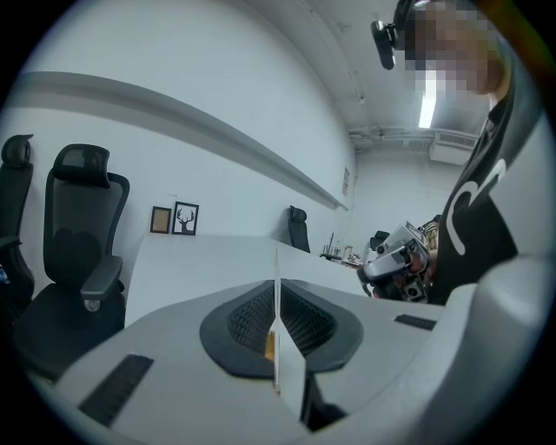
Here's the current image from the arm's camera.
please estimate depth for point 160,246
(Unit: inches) Around 18.1 in.
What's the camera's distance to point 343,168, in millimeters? It's about 2114 mm away.
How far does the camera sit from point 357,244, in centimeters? Approximately 259.5 cm.
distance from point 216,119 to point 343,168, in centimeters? ~219.7 cm
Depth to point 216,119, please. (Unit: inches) That's 23.3 in.
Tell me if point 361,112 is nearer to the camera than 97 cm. no
